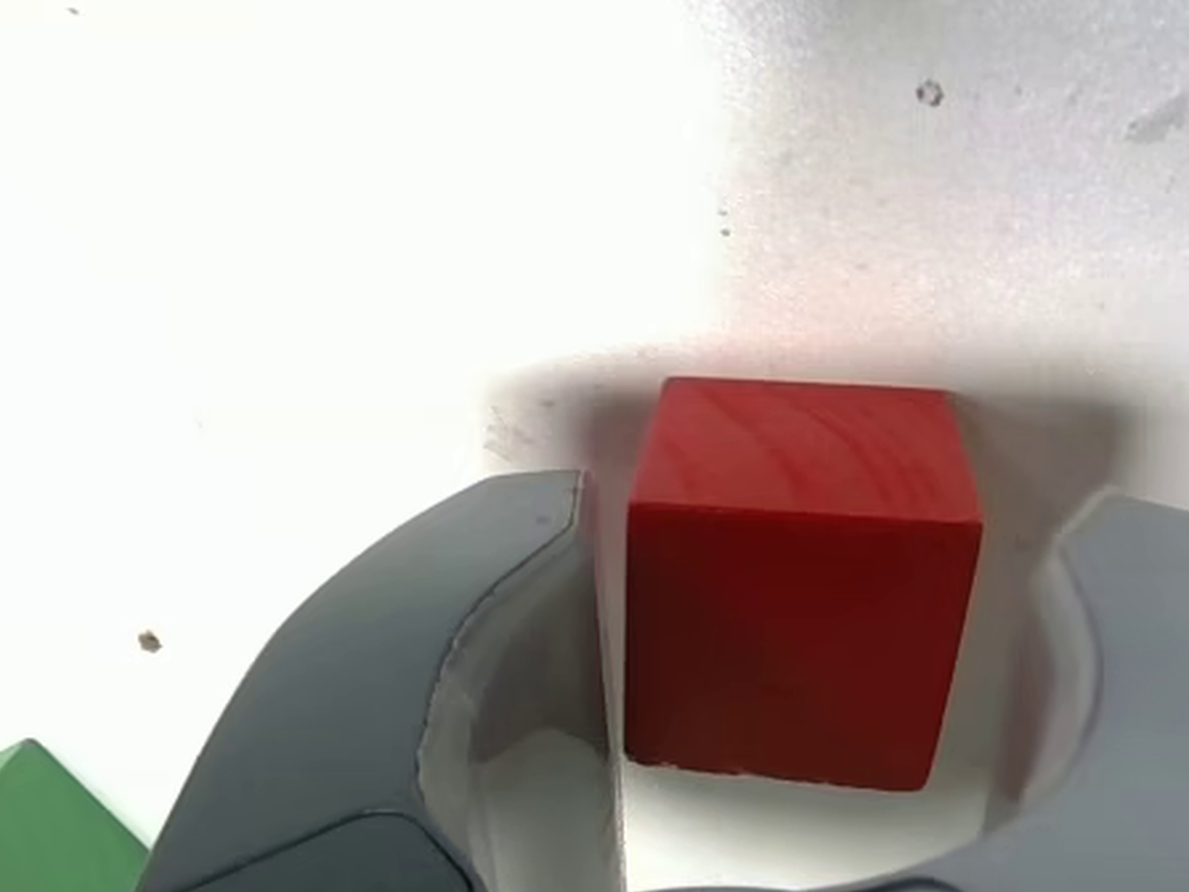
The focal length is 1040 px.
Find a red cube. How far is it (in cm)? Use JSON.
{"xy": [794, 619], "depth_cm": 12.1}
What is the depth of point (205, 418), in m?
0.17
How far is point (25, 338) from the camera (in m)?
0.17
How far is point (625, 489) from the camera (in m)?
0.16
